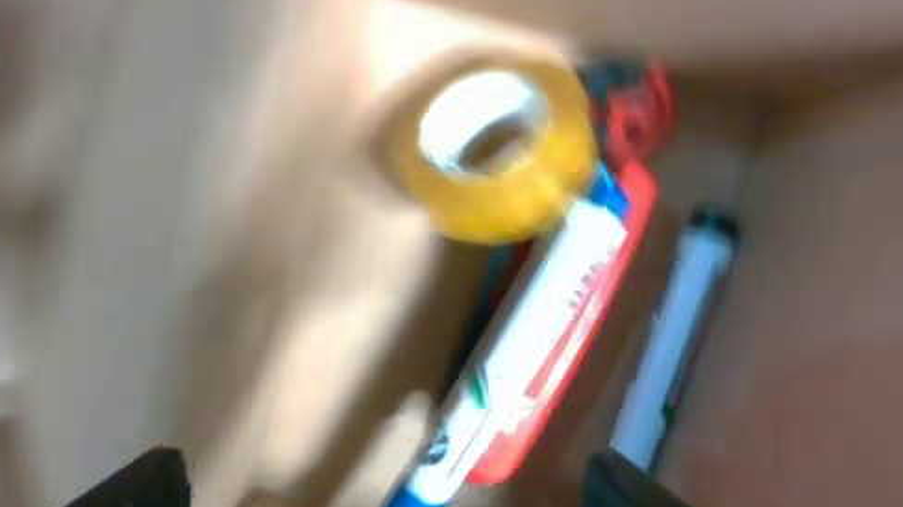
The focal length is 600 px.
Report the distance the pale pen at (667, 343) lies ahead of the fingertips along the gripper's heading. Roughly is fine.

Around 0.09 meters

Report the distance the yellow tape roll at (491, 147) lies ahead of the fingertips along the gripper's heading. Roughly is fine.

Around 0.10 meters

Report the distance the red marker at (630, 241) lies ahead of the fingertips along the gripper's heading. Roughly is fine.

Around 0.08 meters

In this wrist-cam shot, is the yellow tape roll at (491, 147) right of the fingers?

Yes

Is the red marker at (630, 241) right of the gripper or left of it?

Right

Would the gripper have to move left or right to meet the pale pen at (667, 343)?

Right

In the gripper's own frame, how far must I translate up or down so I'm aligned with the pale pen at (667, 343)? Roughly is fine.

0.03 meters down

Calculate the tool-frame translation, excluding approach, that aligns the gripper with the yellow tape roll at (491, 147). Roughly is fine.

0.03 meters to the right, 0.03 meters up

